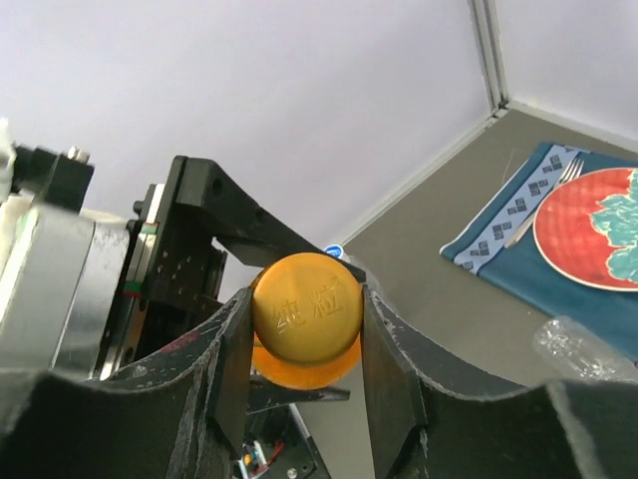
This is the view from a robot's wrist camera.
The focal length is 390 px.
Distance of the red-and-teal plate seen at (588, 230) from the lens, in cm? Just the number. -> 58.6
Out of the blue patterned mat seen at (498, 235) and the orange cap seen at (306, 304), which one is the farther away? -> blue patterned mat
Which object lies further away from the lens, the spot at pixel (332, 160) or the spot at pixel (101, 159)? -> spot at pixel (332, 160)
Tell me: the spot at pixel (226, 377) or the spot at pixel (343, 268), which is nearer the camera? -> spot at pixel (226, 377)
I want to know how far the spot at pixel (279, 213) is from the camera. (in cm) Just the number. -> 80.4
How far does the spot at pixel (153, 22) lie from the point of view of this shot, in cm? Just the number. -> 53.9
